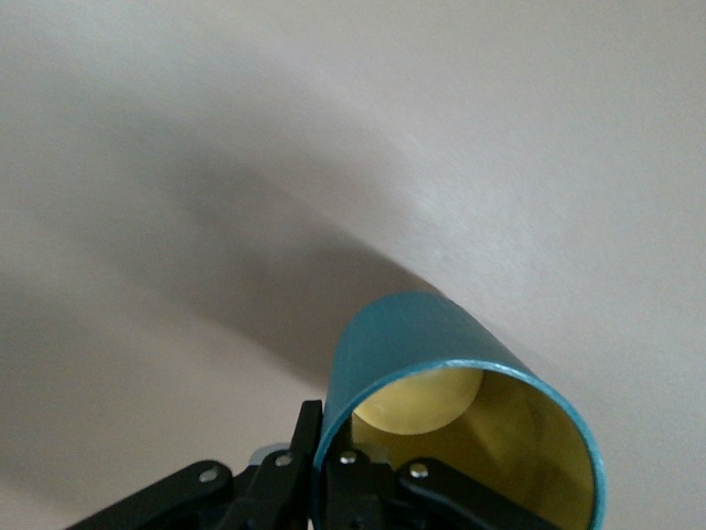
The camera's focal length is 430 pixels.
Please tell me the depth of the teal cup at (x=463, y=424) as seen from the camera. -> 7.6 in
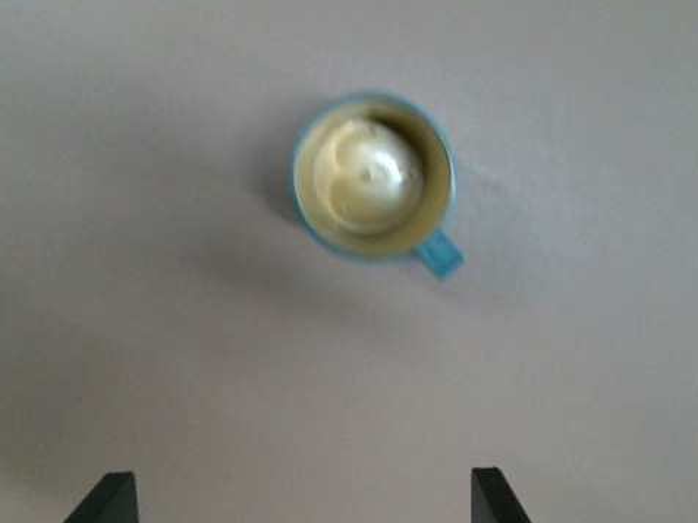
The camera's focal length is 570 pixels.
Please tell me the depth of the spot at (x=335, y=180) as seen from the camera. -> 13.4 in
